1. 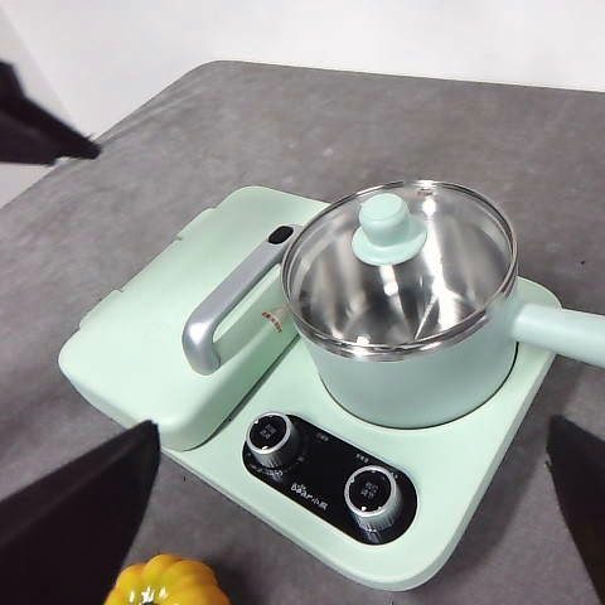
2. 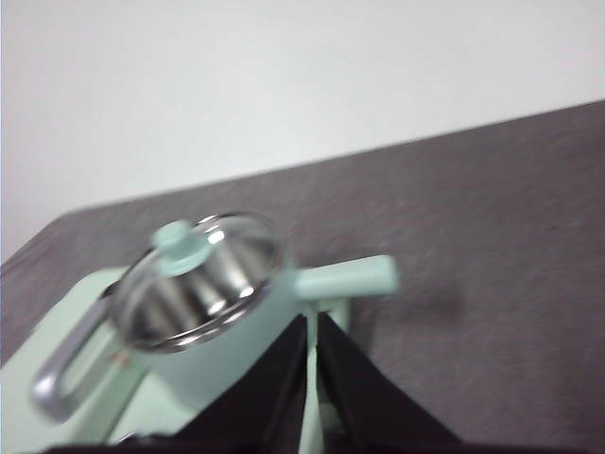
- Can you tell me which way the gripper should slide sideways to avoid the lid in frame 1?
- left
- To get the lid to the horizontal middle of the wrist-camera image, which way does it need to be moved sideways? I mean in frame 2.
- right
